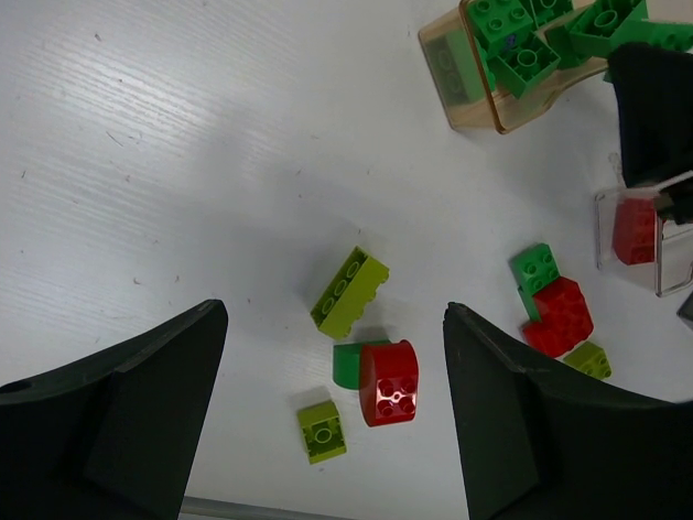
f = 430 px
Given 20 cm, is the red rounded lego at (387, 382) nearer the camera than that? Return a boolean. False
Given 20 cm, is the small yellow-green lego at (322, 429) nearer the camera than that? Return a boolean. False
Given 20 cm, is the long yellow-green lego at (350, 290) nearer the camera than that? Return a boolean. False
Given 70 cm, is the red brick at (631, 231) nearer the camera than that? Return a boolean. True
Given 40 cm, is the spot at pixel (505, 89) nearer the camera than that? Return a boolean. True
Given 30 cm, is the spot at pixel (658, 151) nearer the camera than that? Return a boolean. True
